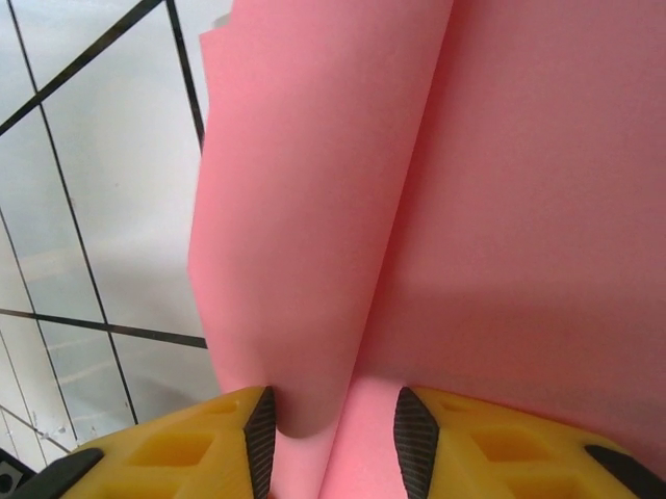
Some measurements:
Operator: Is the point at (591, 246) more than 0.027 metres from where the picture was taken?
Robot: Yep.
